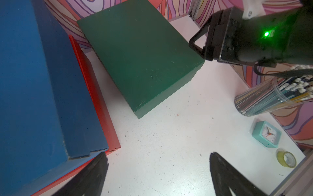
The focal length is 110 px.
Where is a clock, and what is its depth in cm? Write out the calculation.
Position in the image: (266, 133)
Edges: (261, 143), (272, 125)
Apparent size = √((272 - 261)² + (143 - 125)²) = 21 px
Real size ≈ 6.6 cm
Distance = focal length × real size / apparent size = 110 × 6.6 / 21 = 34.6 cm
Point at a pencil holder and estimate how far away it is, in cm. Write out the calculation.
Position in the image: (264, 101)
Edges: (271, 79), (278, 109)
Apparent size = √((278 - 271)² + (109 - 79)²) = 31 px
Real size ≈ 8.1 cm
Distance = focal length × real size / apparent size = 110 × 8.1 / 31 = 28.7 cm
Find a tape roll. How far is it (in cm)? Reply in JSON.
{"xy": [285, 159], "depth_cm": 34.1}
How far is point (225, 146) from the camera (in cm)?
35.8
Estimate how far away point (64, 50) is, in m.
0.23
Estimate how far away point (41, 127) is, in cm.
11.9
